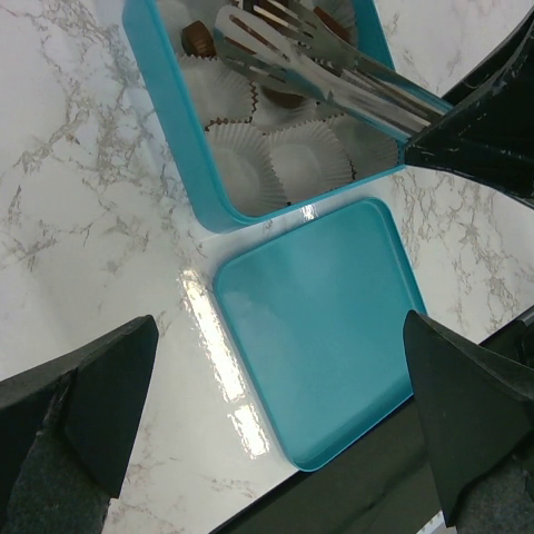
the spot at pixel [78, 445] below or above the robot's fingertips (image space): below
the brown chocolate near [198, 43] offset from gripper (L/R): left 0.057 m
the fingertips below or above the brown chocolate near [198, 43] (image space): below
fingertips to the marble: 0.199 m
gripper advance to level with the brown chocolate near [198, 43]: 0.237 m
